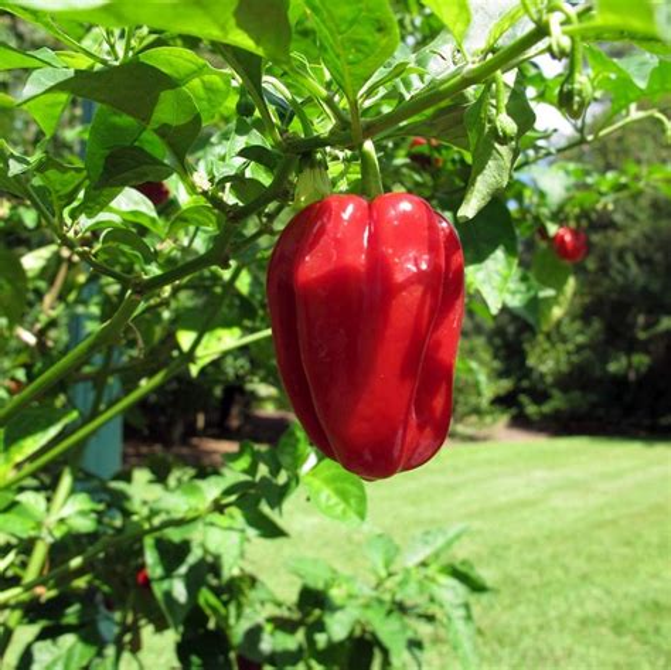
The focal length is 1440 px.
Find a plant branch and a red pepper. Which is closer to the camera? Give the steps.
Plant branch: at (596, 136), depth ≈ 50.0 cm
Red pepper: at (370, 326), depth ≈ 31.8 cm
Compare the depths: 31.8 < 50.0
Closer: red pepper
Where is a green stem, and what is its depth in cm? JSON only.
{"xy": [433, 92], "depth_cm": 30.0}
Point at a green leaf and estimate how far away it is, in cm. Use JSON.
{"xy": [129, 98], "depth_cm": 33.3}
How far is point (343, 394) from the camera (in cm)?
31.9
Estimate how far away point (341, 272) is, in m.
0.31
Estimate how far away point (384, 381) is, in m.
0.32
